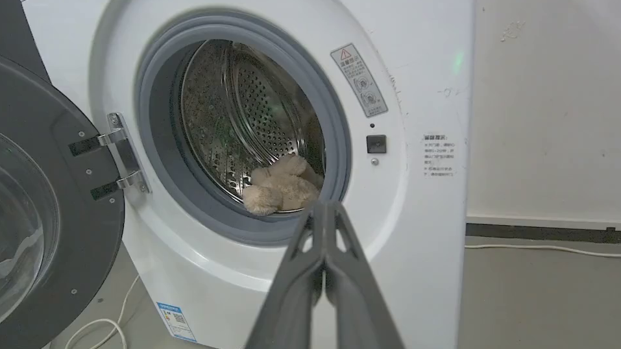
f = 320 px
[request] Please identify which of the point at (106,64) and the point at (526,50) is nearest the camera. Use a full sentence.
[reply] Comparing how far the point at (106,64) and the point at (526,50) are from the camera, the nearer is the point at (106,64).
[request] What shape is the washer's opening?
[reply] Round
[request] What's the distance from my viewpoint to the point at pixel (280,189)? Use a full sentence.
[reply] Measured from the camera, the point at pixel (280,189) is 60.7 cm away.
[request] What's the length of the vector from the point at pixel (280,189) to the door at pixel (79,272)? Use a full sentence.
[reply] The direct distance between the point at pixel (280,189) and the door at pixel (79,272) works out to 35.0 cm.
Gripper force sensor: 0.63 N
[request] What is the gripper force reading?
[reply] 0.63 N
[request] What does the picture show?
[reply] A gripper points toward an open white front-loading washing machine with a fluffy beige item inside its metal drum.
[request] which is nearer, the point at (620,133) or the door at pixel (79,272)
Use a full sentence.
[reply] Between the door at pixel (79,272) and the point at (620,133), the nearer to the camera turns out to be the door at pixel (79,272).
